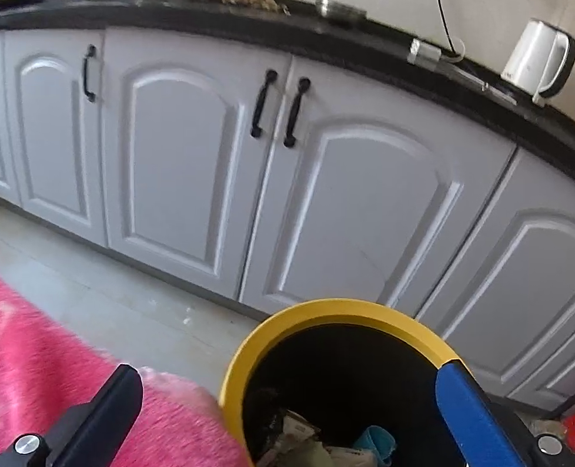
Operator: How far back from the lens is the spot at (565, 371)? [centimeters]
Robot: 69.7 centimeters
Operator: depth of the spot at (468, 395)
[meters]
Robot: 0.084 meters
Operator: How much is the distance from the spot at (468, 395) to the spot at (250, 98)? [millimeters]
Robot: 598 millimeters
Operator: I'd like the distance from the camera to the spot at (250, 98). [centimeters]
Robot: 60.1 centimeters
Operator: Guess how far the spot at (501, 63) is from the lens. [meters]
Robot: 0.862 meters
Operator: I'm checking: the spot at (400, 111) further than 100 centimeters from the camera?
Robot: no
